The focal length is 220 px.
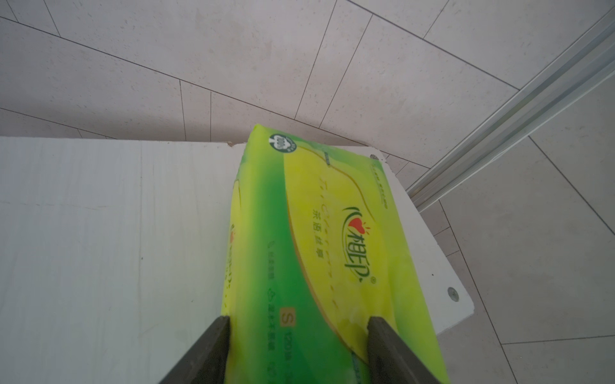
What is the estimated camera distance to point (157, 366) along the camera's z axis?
112mm

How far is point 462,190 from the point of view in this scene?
0.334m

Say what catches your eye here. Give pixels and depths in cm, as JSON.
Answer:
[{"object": "held green box", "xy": [316, 233], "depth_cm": 10.1}]

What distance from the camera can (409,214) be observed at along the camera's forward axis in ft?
0.869

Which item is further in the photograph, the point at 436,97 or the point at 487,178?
the point at 487,178

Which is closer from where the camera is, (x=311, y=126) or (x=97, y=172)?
(x=97, y=172)

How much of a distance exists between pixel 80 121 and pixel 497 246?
2.009 ft

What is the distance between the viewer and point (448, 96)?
0.902ft

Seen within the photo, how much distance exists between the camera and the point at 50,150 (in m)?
0.150

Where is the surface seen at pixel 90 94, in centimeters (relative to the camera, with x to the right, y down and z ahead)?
(-27.7, -13.5, 28.6)

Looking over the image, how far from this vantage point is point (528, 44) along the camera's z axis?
0.228 metres

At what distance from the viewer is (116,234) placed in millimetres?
139

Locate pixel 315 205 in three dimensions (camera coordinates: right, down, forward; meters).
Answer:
(0.009, 0.001, 0.110)

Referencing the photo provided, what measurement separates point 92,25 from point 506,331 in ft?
1.892

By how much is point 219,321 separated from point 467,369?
38.0 centimetres

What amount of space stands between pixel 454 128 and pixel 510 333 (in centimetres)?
25.6

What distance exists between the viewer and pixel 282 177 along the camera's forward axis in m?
0.113

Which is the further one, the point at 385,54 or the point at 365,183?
the point at 385,54
